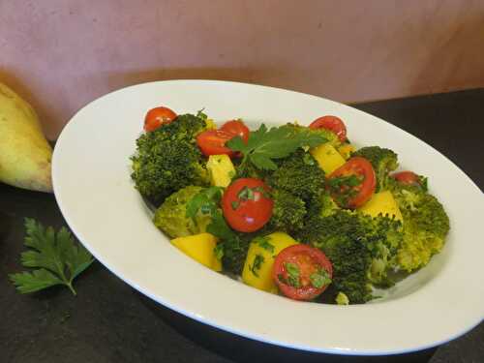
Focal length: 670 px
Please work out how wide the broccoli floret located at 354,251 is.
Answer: roughly 41 mm
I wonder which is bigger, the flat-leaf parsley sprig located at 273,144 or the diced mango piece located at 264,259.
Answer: The flat-leaf parsley sprig, by longest dimension.
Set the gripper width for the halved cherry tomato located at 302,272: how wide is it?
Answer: 27 mm, roughly.
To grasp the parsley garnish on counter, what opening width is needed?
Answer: Roughly 44 mm.
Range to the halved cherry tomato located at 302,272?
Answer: It's roughly 300 mm from the lens.
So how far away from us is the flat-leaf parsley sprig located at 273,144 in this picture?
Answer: 345 mm.
